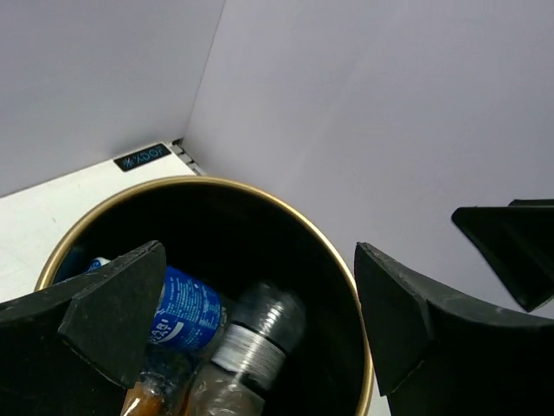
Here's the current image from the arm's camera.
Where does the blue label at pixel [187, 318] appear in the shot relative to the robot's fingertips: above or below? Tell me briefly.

In the shot, the blue label at pixel [187, 318] is below the robot's fingertips.

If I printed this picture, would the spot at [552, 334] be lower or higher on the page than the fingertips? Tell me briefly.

In the picture, the spot at [552, 334] appears lower than the fingertips.

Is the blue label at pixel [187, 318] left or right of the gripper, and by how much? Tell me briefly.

0.061 meters to the left, approximately.

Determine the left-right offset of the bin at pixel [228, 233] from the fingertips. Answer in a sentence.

That's 0.036 meters to the left.

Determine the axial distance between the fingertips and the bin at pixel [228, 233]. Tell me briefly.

Estimated 0.107 meters.

